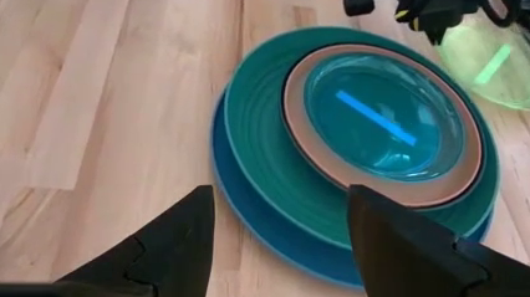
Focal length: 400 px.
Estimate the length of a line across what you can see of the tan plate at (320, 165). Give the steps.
True size ≈ 18.8 cm
Edge pixels: (283, 94), (482, 153)
Size in the image = sqrt((482 - 283)^2 + (153 - 94)^2) = 208 px
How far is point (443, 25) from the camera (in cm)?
38.9
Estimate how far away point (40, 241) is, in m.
0.30
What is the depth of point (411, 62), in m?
0.42
